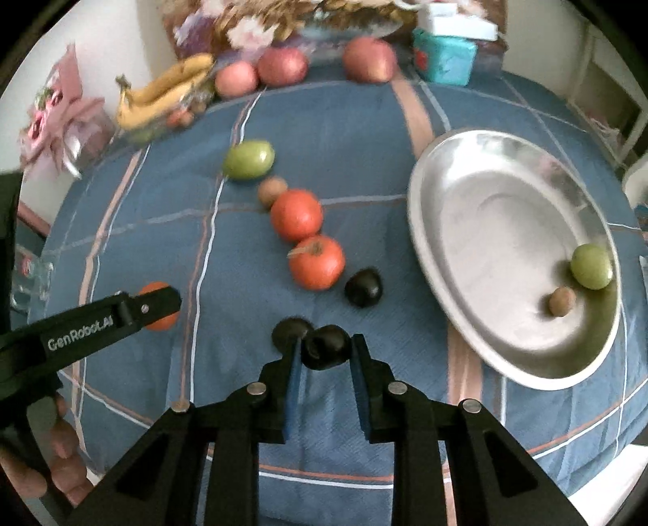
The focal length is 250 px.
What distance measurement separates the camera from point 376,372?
0.09 m

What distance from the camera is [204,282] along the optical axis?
0.625 feet

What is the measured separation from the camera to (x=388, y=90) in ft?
0.80

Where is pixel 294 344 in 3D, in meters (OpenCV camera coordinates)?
(-0.013, 0.029, 0.107)

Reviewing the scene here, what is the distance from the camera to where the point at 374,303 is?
6.06 inches

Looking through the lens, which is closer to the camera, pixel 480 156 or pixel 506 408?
pixel 506 408

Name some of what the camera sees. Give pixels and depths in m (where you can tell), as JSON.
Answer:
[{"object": "steel oval plate", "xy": [478, 227], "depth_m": 0.171}, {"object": "small dark plum", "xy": [327, 346], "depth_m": 0.109}, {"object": "green fruit", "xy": [592, 266]}, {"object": "green mango", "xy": [248, 158], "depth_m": 0.198}, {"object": "small brown fruit", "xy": [272, 191], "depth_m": 0.191}]

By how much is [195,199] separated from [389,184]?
19.1cm

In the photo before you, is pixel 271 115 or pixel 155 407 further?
pixel 271 115

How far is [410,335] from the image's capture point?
154 millimetres

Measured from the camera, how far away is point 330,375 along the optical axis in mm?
152

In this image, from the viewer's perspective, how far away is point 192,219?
0.712 ft

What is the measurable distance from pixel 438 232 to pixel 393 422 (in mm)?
147

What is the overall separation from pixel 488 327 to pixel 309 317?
127 millimetres

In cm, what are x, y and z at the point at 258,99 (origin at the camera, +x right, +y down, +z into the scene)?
(-9.1, -25.3, 27.8)

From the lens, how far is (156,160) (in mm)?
277

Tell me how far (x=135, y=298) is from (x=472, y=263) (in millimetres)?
224

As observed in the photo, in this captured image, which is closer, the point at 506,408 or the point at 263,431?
the point at 263,431
